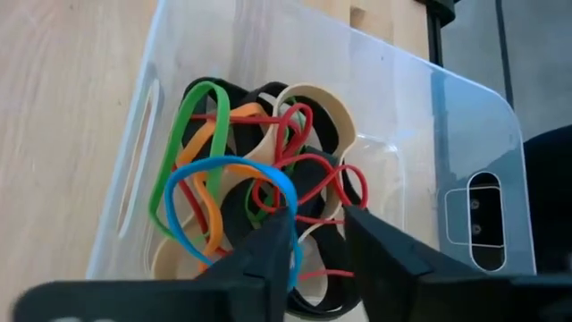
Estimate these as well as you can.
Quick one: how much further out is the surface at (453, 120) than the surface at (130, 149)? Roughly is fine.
12 centimeters

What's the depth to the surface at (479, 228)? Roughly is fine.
21 centimeters

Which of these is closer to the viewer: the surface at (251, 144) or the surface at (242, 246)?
The surface at (242, 246)

